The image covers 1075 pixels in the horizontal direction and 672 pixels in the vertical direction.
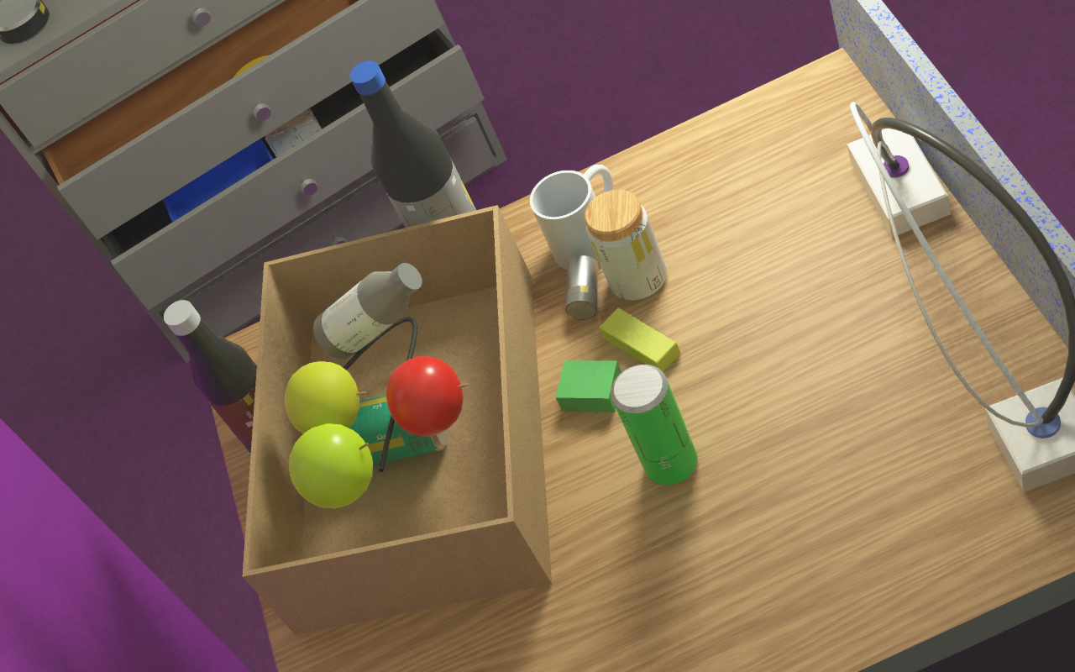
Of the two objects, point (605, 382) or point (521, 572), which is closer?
point (521, 572)

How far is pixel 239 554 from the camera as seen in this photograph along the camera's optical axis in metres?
2.665

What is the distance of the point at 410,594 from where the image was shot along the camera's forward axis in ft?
4.998

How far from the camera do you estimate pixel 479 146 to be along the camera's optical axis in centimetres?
296.0

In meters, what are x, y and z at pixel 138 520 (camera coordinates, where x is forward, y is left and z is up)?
(2.772, 0.682, -0.315)

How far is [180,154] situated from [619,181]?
0.986m

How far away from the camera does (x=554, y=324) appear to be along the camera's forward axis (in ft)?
5.606

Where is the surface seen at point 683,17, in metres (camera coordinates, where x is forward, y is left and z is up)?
(3.118, -0.280, 0.612)

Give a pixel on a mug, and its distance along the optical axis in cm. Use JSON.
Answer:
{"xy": [563, 202], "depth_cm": 174.7}

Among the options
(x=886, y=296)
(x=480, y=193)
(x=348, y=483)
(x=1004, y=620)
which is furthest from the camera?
(x=480, y=193)

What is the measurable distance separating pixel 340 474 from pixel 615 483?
269 mm

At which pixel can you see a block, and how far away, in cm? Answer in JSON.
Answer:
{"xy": [639, 339], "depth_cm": 163.8}

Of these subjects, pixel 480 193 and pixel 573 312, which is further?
pixel 480 193

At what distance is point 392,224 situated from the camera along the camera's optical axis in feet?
9.763

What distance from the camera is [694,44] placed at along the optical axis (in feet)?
10.051

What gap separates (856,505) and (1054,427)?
0.614 feet

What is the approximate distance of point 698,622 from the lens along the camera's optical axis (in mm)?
1455

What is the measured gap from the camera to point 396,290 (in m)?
1.597

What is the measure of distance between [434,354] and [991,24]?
157.1cm
